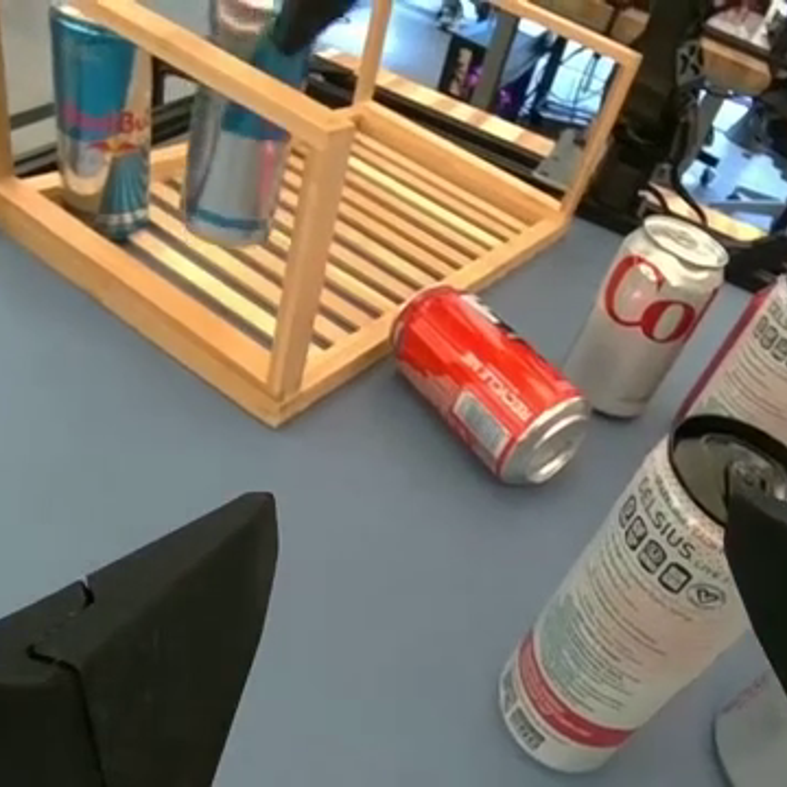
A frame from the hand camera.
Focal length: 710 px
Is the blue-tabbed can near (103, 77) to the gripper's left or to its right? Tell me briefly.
left
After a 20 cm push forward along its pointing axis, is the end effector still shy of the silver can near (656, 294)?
yes
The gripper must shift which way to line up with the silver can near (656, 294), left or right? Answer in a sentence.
That's right.
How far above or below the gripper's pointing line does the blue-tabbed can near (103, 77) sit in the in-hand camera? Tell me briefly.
Looks like 8.9 cm up.
